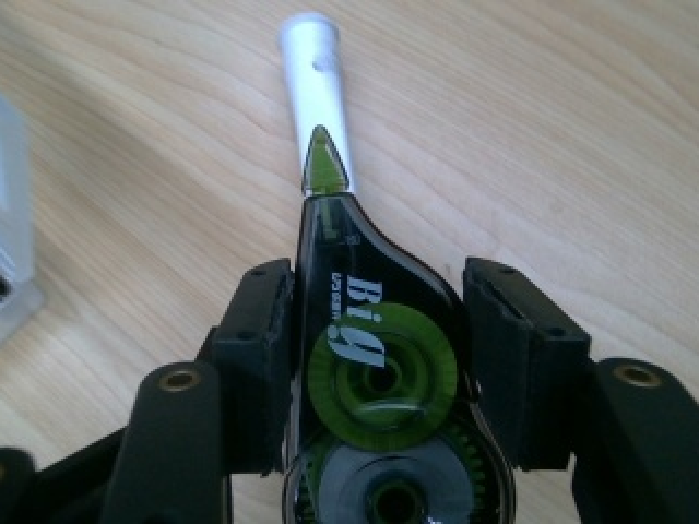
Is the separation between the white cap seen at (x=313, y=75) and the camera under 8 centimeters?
no
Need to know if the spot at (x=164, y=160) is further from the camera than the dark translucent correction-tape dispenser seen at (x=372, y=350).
yes
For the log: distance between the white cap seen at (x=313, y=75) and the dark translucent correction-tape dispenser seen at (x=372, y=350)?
13.1 centimeters
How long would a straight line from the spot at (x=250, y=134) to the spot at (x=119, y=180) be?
5.8 centimeters
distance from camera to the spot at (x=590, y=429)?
6.7 centimeters
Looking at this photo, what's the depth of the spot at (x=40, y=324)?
18.0 centimeters
